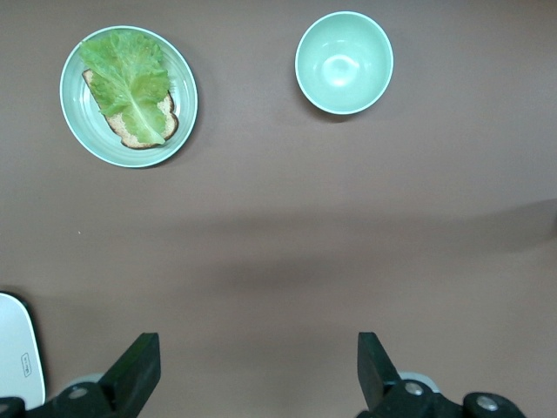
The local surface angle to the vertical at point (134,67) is 71 deg.
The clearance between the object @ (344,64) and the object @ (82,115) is 14.7 centimeters.
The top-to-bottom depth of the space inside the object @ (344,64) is 4.4 centimeters.
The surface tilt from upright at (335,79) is 89 deg.
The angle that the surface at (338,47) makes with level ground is 26 deg.
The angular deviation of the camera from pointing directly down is 9 deg.
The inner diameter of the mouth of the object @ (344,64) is 12.5 centimeters.
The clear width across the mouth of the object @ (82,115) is 19.0 centimeters.
